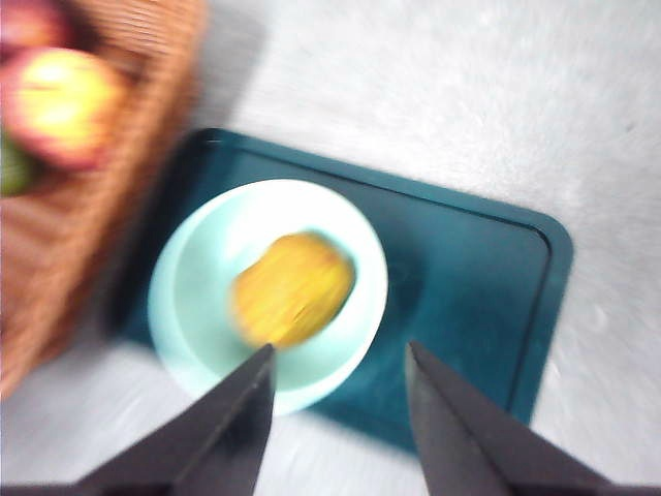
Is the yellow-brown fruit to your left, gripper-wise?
yep
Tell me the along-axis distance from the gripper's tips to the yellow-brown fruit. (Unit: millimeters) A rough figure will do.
121 millimeters
